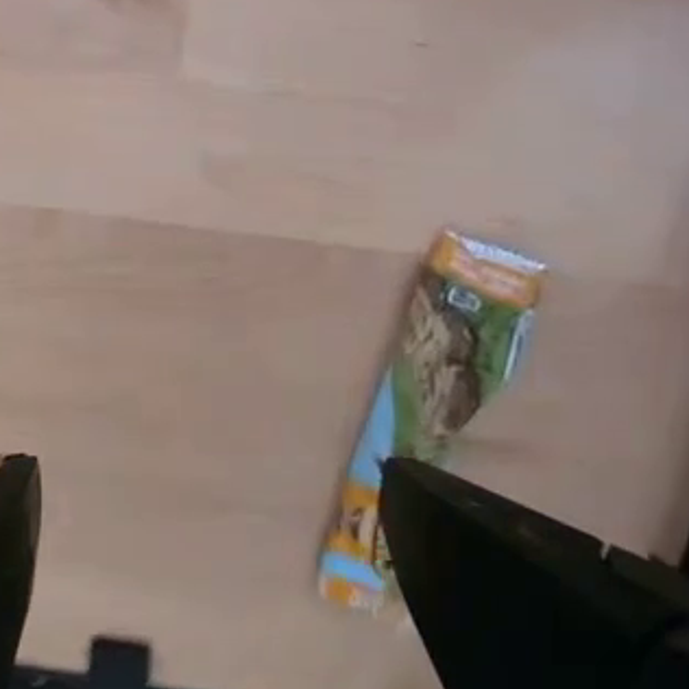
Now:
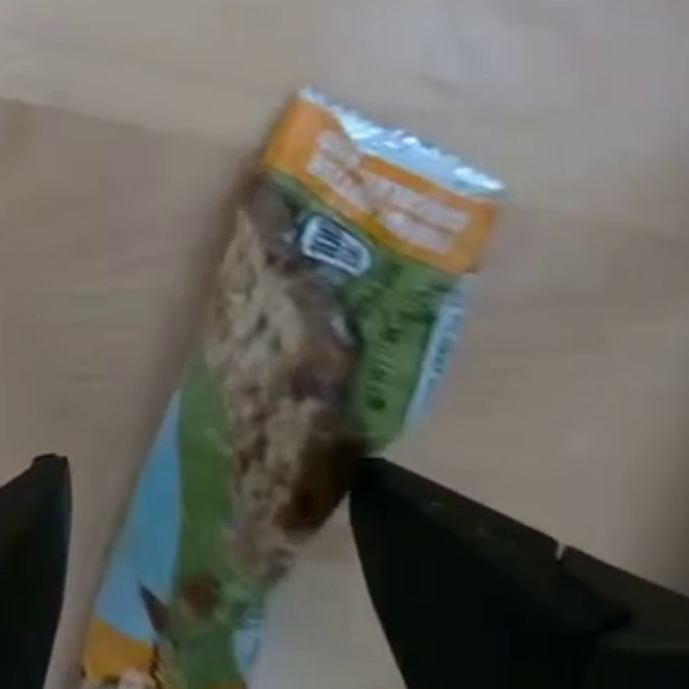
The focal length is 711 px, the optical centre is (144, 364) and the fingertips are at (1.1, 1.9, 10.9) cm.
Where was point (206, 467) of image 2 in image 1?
[406, 399]
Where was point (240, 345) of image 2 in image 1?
[421, 344]
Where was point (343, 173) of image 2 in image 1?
[467, 266]
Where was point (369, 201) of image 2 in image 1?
[480, 278]
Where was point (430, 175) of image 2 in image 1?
[509, 264]
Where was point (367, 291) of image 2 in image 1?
[479, 318]
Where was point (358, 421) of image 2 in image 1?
[478, 376]
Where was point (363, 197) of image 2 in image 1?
[477, 276]
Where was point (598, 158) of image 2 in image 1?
[596, 248]
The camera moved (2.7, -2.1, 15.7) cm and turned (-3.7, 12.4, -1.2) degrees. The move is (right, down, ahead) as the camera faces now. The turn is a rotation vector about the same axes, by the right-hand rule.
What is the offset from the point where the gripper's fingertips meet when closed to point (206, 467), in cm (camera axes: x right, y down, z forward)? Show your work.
In image 1: (406, 399)
Lens distortion: small
Without the rotation = (406, 399) rotated by (3.7, -12.4, 1.2) degrees = (241, 356)
Parallax in y = 356 - 467 = -111 px
Pixels from centre = 356 - 364 = -8 px
Depth = (focal length * move down - pixels from centre * move ahead) / parallax = (711 * (-2.1) - (-8) * 15.7) / (-111) = (-1493.1 - (-125.6)) / (-111) = -1367.5 / (-111) = 12.3 cm
Right of the camera = (x - centre x) * depth / focal length = (206 - 144) * 12.3 / 711 = 1.1 cm
Down from the camera = (y - centre y) * depth / focal length = (467 - 364) * 12.3 / 711 = 1.8 cm
From the fingertips = (right, down, depth) - fingertips = (1.1, 1.8, 12.3) - (1.1, 1.9, 10.9) = (0.0, -0.1, 1.4) cm
Is that point where the fingertips would close? maybe
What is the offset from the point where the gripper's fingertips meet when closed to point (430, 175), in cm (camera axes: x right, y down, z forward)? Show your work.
In image 1: (509, 264)
Lens distortion: small
Without the rotation = (509, 264) rotated by (3.7, -12.4, 1.2) degrees = (336, 232)
Parallax in x = 336 - 430 = -94 px
Pixels from centre = 336 - 144 = 192 px
Depth = (focal length * move right - pixels from centre * move ahead) / parallax = (711 * 2.7 - 192 * 15.7) / (-94) = (1919.7 - 3014.4) / (-94) = -1094.7 / (-94) = 11.6 cm
Right of the camera = (x - centre x) * depth / focal length = (430 - 144) * 11.6 / 711 = 4.7 cm
Down from the camera = (y - centre y) * depth / focal length = (175 - 364) * 11.6 / 711 = -3.1 cm
From the fingertips = (right, down, depth) - fingertips = (4.7, -3.1, 11.6) - (1.1, 1.9, 10.9) = (3.6, -5.0, 0.7) cm
Is that point where the fingertips would close? no
